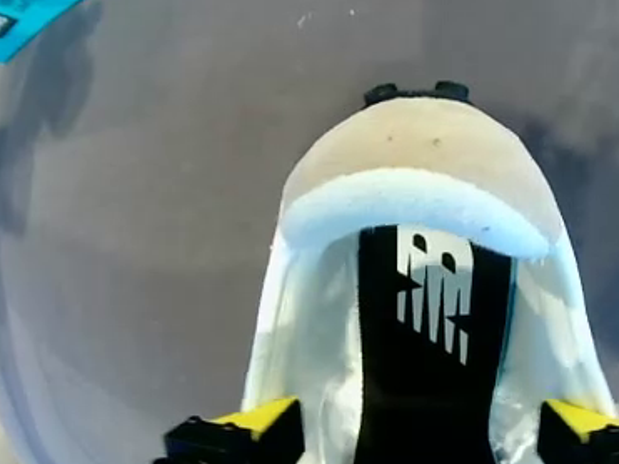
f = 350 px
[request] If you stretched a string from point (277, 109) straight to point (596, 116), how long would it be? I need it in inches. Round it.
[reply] 7
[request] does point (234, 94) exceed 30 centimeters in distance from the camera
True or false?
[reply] false
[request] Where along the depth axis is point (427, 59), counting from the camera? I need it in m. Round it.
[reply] 0.15
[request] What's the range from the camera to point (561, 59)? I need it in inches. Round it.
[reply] 5
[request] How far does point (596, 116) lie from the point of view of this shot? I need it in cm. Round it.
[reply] 13
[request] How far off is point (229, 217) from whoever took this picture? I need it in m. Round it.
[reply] 0.19
